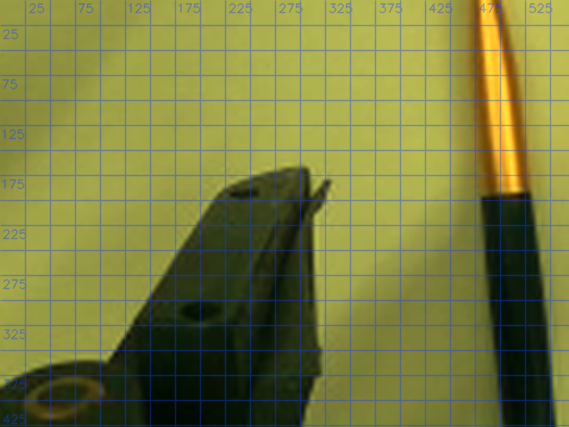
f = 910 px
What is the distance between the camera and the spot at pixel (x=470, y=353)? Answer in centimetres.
approximately 13.4 cm
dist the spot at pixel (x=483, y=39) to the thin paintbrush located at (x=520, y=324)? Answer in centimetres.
approximately 4.2 cm
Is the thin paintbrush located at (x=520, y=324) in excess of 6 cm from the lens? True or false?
true
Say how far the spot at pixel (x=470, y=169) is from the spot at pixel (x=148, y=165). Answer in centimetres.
approximately 4.8 cm
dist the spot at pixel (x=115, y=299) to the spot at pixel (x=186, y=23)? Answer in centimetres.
approximately 4.2 cm
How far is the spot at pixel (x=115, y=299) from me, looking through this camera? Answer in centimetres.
approximately 13.9 cm
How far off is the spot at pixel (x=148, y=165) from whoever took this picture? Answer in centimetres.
approximately 13.8 cm
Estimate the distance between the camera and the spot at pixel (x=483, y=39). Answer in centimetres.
approximately 12.7 cm
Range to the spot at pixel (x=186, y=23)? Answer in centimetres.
approximately 13.7 cm
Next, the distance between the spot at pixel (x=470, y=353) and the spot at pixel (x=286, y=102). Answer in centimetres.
approximately 4.6 cm
